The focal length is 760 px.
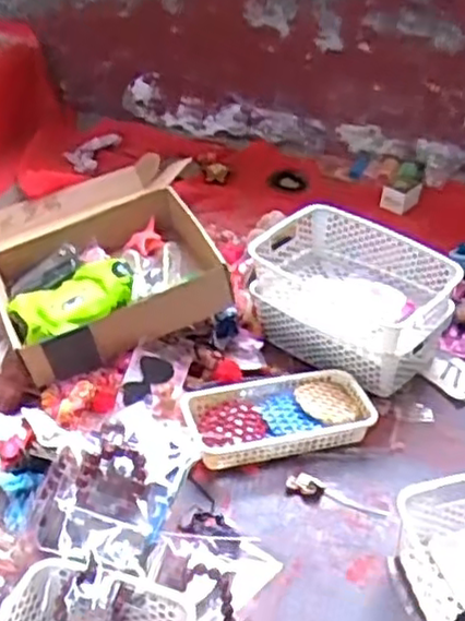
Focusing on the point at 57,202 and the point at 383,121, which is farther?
the point at 383,121

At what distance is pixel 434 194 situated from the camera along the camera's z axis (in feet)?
5.857

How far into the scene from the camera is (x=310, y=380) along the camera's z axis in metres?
1.154

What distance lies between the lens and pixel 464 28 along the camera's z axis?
1.604 meters

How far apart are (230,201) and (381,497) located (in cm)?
88.3

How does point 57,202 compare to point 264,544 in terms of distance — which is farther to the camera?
point 57,202

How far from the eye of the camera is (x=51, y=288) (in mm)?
1224

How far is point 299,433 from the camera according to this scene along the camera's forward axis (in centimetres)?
106.1

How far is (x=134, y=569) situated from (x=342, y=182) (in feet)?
4.014

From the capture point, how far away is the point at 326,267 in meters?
1.312

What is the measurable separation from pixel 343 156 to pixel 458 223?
314 mm

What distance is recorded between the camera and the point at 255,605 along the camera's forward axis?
87.4cm

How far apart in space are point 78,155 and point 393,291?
0.903m

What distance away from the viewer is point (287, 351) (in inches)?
50.09

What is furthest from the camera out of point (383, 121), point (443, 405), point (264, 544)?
point (383, 121)

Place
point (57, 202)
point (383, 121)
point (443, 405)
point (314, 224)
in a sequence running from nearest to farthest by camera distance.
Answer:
point (443, 405) < point (314, 224) < point (57, 202) < point (383, 121)

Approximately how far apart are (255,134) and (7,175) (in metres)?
0.620

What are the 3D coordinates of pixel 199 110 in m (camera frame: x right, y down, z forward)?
(-0.083, -0.496, 1.932)

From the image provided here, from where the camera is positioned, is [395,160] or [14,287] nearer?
[14,287]

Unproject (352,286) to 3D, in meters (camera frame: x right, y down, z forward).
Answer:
(0.202, -0.040, 1.289)

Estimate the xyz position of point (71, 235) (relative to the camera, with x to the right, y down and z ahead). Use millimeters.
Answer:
(-275, -127, 1309)

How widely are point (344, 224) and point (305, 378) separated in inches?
11.33

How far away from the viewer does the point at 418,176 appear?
179.8cm
